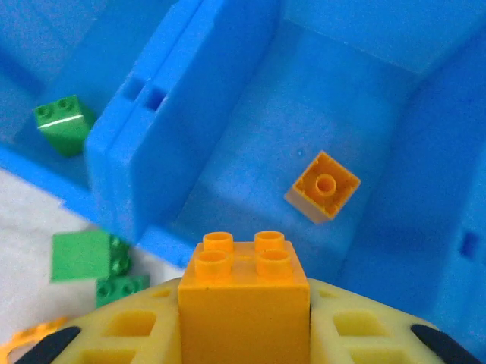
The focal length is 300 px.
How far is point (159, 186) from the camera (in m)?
0.166
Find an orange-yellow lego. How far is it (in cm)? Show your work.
Location: (244, 291)
Edge pixels: (178, 297), (309, 297)
Span in pixels = 309 - 178 = 131 px
Actual span ≈ 3.0 cm
Distance = focal length × actual span / span in pixels = 300 × 3.0 / 131 = 6.9 cm
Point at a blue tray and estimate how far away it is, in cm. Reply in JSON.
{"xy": [145, 174], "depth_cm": 14.4}
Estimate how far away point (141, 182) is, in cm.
14.3
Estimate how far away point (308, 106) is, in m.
0.247
